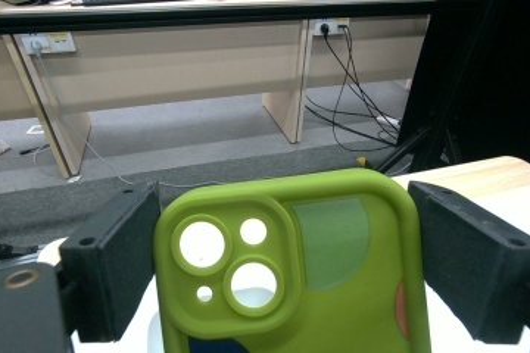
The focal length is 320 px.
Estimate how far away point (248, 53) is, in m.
1.528
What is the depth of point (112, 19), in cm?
92.1
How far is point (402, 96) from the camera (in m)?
2.378
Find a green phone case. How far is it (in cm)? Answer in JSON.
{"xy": [320, 231], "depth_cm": 9.0}
